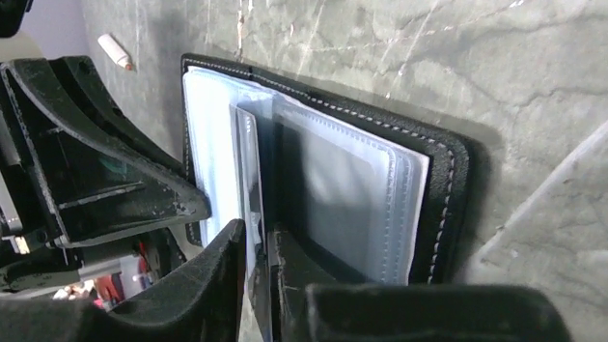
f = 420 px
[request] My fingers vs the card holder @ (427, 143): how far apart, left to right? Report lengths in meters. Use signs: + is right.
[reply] 0.038
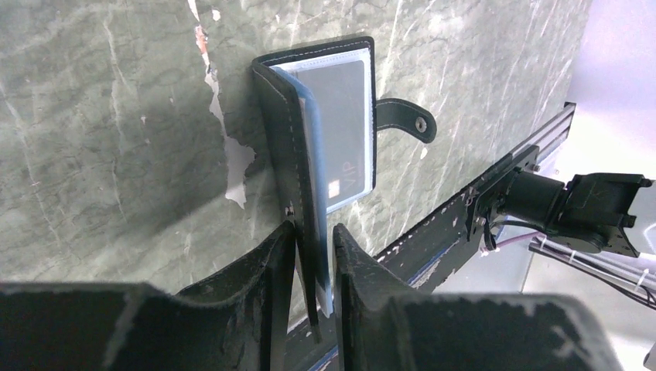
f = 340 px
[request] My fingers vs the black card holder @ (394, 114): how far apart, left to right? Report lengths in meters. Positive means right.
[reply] 0.049
